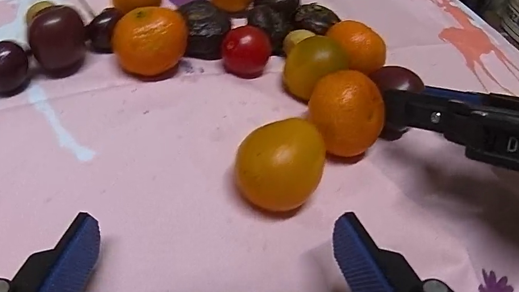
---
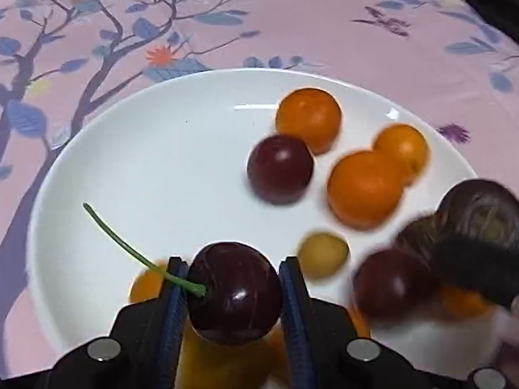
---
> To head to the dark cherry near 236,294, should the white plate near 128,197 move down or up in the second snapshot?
Down.
